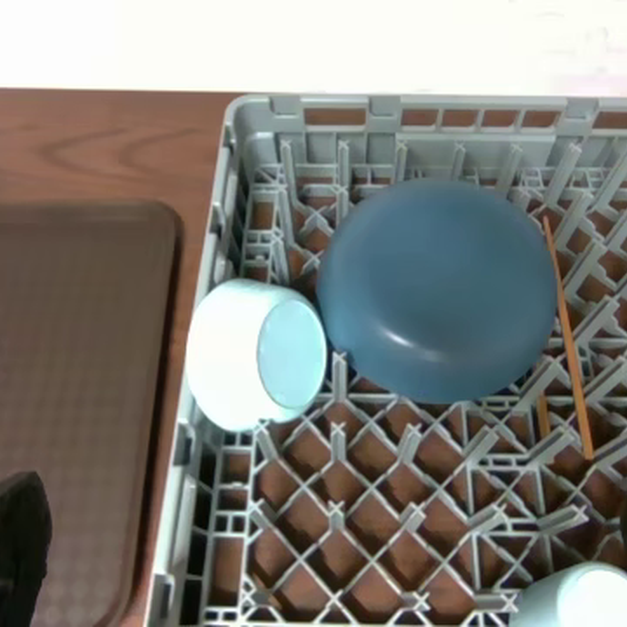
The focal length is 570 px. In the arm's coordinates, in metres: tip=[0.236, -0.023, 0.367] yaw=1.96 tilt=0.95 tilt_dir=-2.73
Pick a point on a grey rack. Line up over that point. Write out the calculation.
Grey rack: pixel (382, 512)
Where the gripper would land: (349, 609)
Error right in the picture ~ 0.027 m
Error up in the picture ~ 0.069 m
Picture right, in the arm's axes = (cos(yaw), sin(yaw)) = (cos(1.96), sin(1.96)) = (-0.379, 0.925)
Picture up, in the arm's axes = (-sin(yaw), cos(yaw)) = (-0.925, -0.379)
Move = error right * picture right + error up * picture up = 0.027 * (-0.379, 0.925) + 0.069 * (-0.925, -0.379) = (-0.074, -0.001) m
New position = tip + move = (0.236, -0.023) + (-0.074, -0.001) = (0.162, -0.024) m
Length of the move = sqrt((-0.074)**2 + (-0.001)**2) = 0.074 m
Lined up before the move (within 0.02 m)? 0.074 >= 0.02, so no
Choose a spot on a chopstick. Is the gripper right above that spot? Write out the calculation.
Chopstick: pixel (572, 357)
Where the gripper would land: (349, 609)
Error right in the picture ~ 0.193 m
Error up in the picture ~ 0.194 m
Picture right, in the arm's axes = (cos(yaw), sin(yaw)) = (cos(1.96), sin(1.96)) = (-0.379, 0.925)
Picture up, in the arm's axes = (-sin(yaw), cos(yaw)) = (-0.925, -0.379)
Move = error right * picture right + error up * picture up = 0.193 * (-0.379, 0.925) + 0.194 * (-0.925, -0.379) = (-0.253, 0.105) m
New position = tip + move = (0.236, -0.023) + (-0.253, 0.105) = (-0.017, 0.082) m
Length of the move = sqrt((-0.253)**2 + 0.105**2) = 0.274 m
Lined up (within 0.02 m)? 0.274 >= 0.02, so no
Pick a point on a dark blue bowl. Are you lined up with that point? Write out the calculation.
Dark blue bowl: pixel (436, 277)
Where the gripper would land: (349, 609)
Error right in the picture ~ 0.067 m
Error up in the picture ~ 0.222 m
Picture right, in the arm's axes = (cos(yaw), sin(yaw)) = (cos(1.96), sin(1.96)) = (-0.379, 0.925)
Picture up, in the arm's axes = (-sin(yaw), cos(yaw)) = (-0.925, -0.379)
Move = error right * picture right + error up * picture up = 0.067 * (-0.379, 0.925) + 0.222 * (-0.925, -0.379) = (-0.231, -0.022) m
New position = tip + move = (0.236, -0.023) + (-0.231, -0.022) = (0.005, -0.045) m
Length of the move = sqrt((-0.231)**2 + (-0.022)**2) = 0.232 m
Lined up (within 0.02 m)? 0.232 >= 0.02, so no
